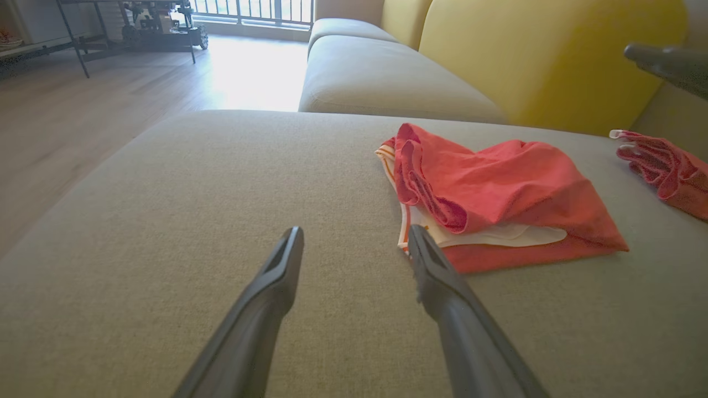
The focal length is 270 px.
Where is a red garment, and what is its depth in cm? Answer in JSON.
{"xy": [546, 195], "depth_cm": 21.8}
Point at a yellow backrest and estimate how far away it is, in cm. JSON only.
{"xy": [534, 50], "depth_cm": 70.1}
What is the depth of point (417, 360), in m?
0.18
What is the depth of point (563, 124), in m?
0.70
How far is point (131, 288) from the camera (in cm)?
18.7
